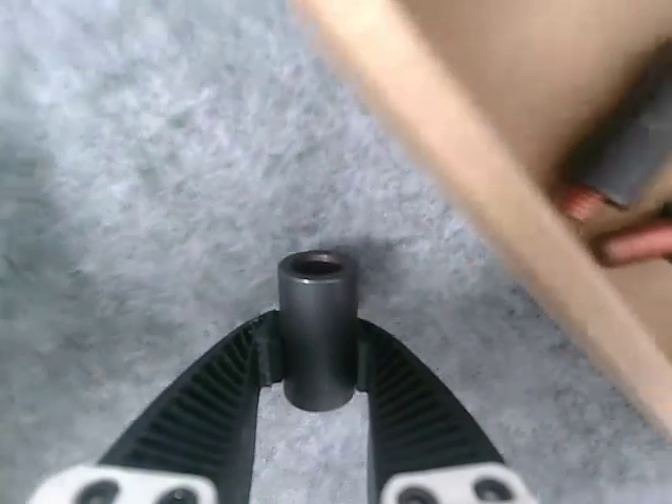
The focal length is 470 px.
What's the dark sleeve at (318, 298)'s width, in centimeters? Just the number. 1.8
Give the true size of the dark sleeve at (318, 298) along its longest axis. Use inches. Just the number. 1.6
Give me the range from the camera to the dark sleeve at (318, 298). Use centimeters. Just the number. 10.3
